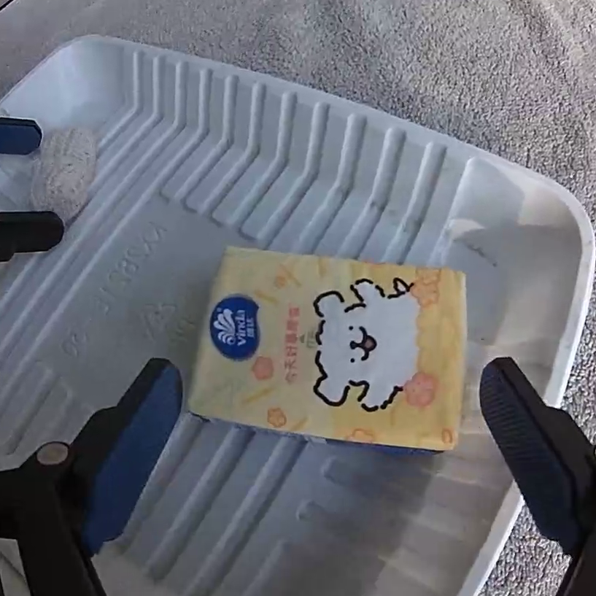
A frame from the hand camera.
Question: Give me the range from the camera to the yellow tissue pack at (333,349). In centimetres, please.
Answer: approximately 11.6 cm

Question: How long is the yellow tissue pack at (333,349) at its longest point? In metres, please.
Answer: approximately 0.071 m

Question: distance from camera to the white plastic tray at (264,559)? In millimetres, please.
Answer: approximately 109 mm

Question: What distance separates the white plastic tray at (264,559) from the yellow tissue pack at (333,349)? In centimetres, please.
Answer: approximately 7.1 cm

